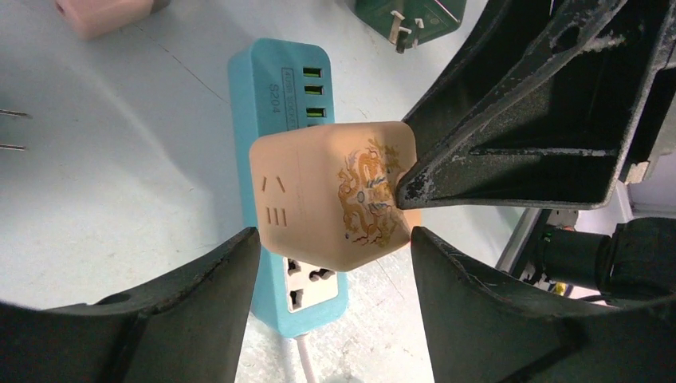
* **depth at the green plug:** 224 millimeters
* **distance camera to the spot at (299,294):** 185 millimeters
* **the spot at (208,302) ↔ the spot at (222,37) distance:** 154 millimeters
